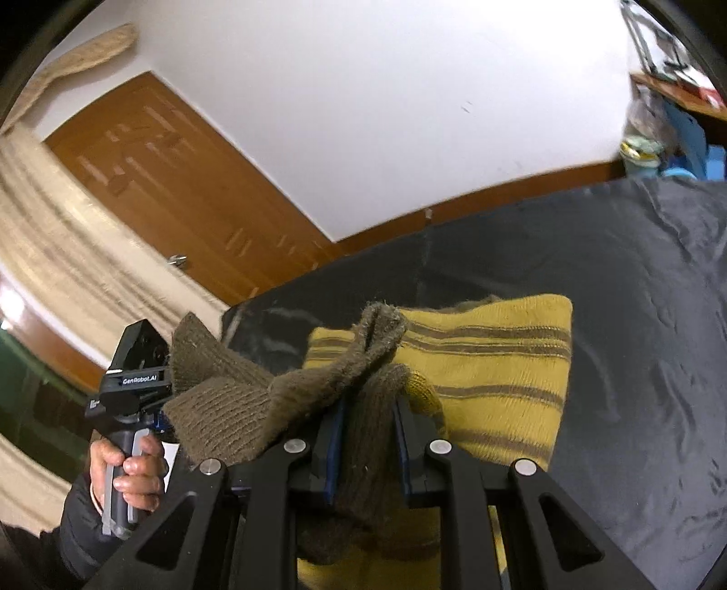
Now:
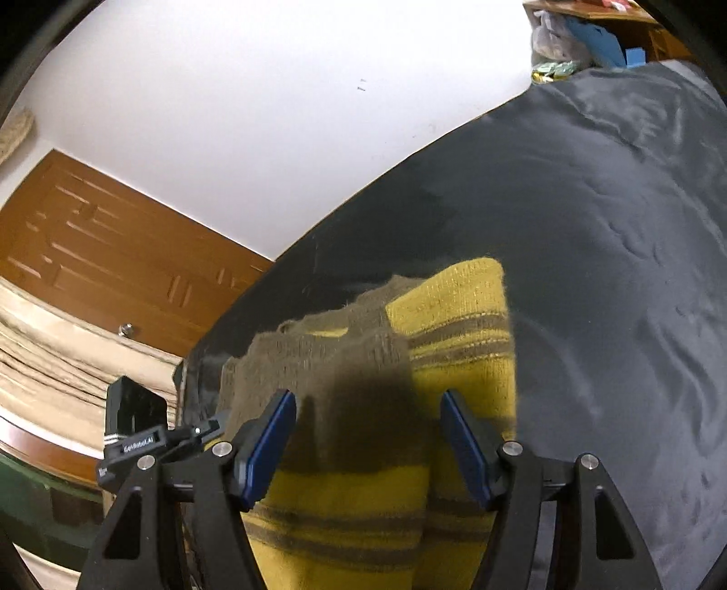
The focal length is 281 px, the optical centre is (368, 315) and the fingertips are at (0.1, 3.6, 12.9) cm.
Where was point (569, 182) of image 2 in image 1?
[631, 260]
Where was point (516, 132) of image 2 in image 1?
[605, 210]
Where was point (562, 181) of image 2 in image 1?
[627, 258]
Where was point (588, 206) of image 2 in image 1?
[640, 281]
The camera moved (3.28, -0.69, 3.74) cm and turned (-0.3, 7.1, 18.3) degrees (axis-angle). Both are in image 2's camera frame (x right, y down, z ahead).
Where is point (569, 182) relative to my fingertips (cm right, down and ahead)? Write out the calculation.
In image 1: (631, 260)
Lens distortion: too large to triangulate
Depth by eye ~ 13.9 cm
Right of the camera ~ 13.7 cm
Down from the camera ~ -9.1 cm
From the fingertips = (right, down, depth) - fingertips = (13.7, -9.1, 13.9) - (0.1, 3.6, 12.9) = (13.6, -12.7, 1.0) cm
Would closing now pinch that exact spot? no
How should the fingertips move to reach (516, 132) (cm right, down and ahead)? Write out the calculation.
In image 1: (605, 210)
Lens distortion: too large to triangulate
Depth by eye ~ 17.9 cm
Right of the camera ~ 12.8 cm
Down from the camera ~ -15.9 cm
From the fingertips = (right, down, depth) - fingertips = (12.8, -15.9, 17.9) - (0.1, 3.6, 12.9) = (12.7, -19.5, 5.0) cm
Would closing now pinch that exact spot? no
